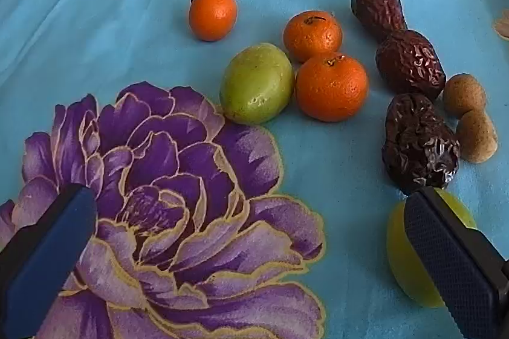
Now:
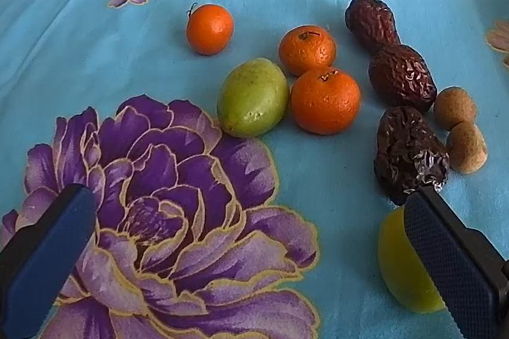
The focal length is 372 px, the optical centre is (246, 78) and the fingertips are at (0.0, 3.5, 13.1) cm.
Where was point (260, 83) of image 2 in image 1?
[264, 68]
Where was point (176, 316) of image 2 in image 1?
[176, 311]
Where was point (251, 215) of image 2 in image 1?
[255, 205]
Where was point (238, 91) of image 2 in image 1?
[242, 76]
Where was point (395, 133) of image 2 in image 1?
[403, 121]
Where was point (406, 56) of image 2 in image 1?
[414, 42]
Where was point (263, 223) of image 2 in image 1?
[267, 213]
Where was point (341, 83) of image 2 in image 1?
[348, 68]
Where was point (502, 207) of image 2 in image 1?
out of view
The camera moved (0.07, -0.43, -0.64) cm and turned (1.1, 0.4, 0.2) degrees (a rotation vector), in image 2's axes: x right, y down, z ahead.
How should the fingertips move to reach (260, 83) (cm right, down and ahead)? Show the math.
Match in image 1: (264, 68)
Lens distortion: small
Without the rotation = (264, 68) rotated by (-1.1, -0.4, -0.2) degrees = (261, 75)
Parallax in y = 75 - 83 = -8 px, too small to triangulate
Estimated depth ~ 19.9 cm
Right of the camera = (x - centre x) * depth / focal length = (260 - 246) * 19.9 / 372 = 0.7 cm
Down from the camera = (y - centre y) * depth / focal length = (83 - 78) * 19.9 / 372 = 0.3 cm
Offset = (right, down, depth) - fingertips = (0.7, 0.3, 19.9) - (0.0, 3.5, 13.1) = (0.7, -3.2, 6.8) cm
Is that point where the fingertips would close? no
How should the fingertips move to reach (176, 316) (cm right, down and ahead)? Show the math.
Match in image 1: (176, 311)
Lens distortion: too large to triangulate
Estimated depth ~ 13.9 cm
Right of the camera ~ -3.1 cm
Down from the camera ~ 10.6 cm
Offset = (right, down, depth) - fingertips = (-3.1, 10.6, 13.9) - (0.0, 3.5, 13.1) = (-3.1, 7.1, 0.8) cm
Is that point where the fingertips would close? no
